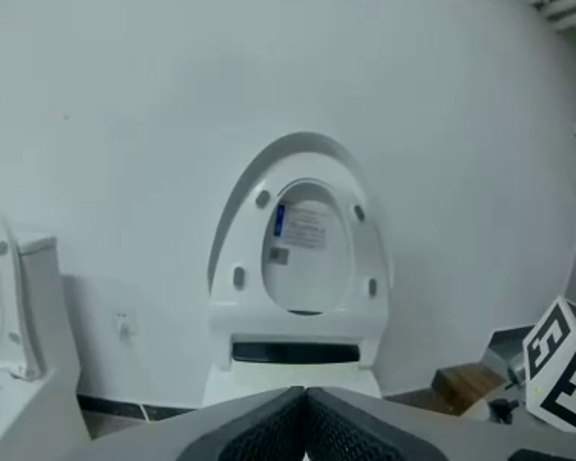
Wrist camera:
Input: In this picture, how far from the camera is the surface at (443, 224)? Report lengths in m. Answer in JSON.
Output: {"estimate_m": 0.695}
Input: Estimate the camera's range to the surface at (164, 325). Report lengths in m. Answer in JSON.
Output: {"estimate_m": 0.609}
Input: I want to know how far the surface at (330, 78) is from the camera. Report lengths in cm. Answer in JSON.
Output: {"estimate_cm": 63.4}
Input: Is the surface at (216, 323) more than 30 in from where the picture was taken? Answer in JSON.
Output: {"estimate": false}
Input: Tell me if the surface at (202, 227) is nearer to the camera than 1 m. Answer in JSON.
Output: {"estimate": true}
